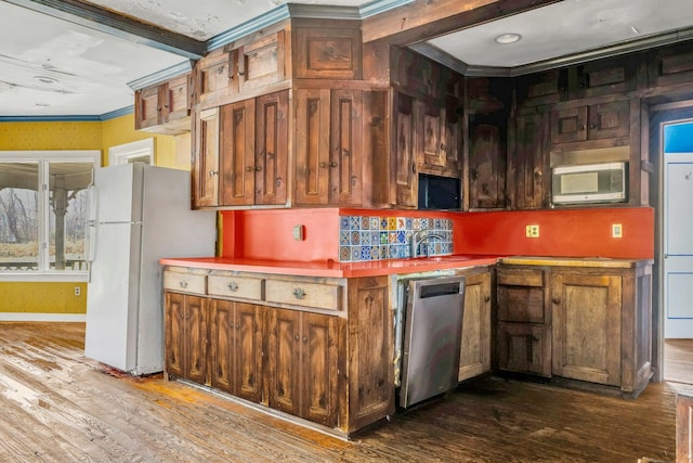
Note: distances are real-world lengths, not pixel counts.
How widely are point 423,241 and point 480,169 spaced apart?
0.77 m

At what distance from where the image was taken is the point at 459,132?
4.15 meters

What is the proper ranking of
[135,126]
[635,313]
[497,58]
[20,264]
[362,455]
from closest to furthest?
1. [362,455]
2. [635,313]
3. [497,58]
4. [135,126]
5. [20,264]

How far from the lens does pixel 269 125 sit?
353cm

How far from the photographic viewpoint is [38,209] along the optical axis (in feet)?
20.4

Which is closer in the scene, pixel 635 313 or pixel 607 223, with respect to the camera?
pixel 635 313

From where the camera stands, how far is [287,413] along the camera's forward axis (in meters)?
2.90

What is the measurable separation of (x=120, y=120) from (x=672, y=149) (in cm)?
610

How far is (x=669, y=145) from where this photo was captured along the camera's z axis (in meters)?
5.24

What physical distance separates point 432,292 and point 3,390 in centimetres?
294

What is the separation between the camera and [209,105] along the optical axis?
396cm

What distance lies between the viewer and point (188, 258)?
3.88 meters

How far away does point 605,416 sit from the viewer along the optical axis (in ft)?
9.91

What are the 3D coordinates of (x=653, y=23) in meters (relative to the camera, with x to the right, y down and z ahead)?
(1.97, -1.34, 3.25)

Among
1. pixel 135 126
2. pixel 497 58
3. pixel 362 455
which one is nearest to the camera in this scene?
pixel 362 455

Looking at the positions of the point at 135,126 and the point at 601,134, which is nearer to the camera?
the point at 601,134

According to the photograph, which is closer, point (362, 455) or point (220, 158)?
point (362, 455)

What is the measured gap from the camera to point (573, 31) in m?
3.41

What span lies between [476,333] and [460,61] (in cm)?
210

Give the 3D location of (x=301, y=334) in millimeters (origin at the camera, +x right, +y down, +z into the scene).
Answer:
(-249, 571, 2811)

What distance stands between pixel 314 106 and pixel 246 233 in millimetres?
1334

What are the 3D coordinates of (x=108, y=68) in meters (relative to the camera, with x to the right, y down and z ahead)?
(-2.07, -1.41, 4.41)

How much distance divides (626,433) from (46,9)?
4.18m
